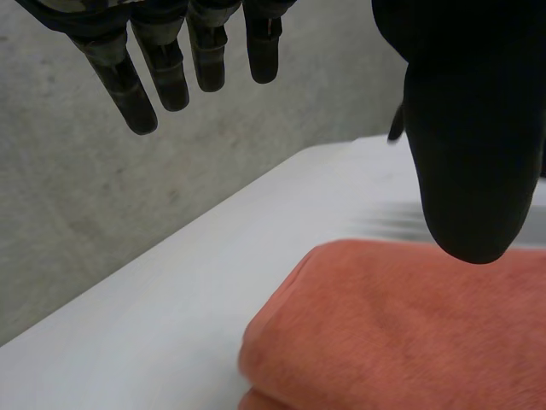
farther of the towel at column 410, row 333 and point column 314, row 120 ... Point column 314, row 120.
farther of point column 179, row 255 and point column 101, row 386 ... Point column 179, row 255.
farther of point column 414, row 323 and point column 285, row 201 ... Point column 285, row 201.
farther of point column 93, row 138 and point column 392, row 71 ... Point column 392, row 71.
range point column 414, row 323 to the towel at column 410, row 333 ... 1.0 cm.
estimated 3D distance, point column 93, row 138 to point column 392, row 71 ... 113.9 cm.
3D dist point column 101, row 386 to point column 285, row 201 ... 41.7 cm.
